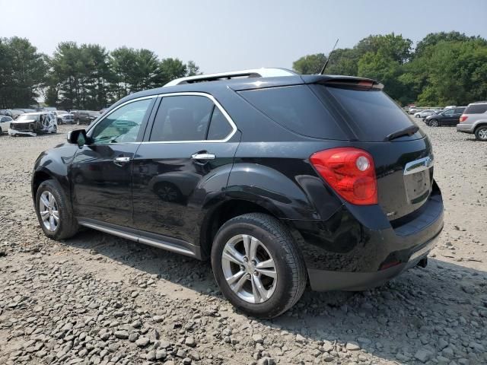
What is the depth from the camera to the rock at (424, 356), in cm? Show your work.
Edge pixels: (417, 350), (430, 358)
Physical size parallel to the image plane ≈ 9.8 cm
Size in the image = √((430 - 417)² + (358 - 350)²) = 15 px
Focal length ≈ 390 px
Depth = focal length · physical size / size in the image = 390 · 9.8 / 15 = 254.8 cm
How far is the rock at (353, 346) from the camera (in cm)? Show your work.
Edge pixels: (345, 345), (360, 347)
Physical size parallel to the image plane ≈ 9.6 cm
Size in the image = √((360 - 345)² + (347 - 345)²) = 15 px
Depth = focal length · physical size / size in the image = 390 · 9.6 / 15 = 249.6 cm
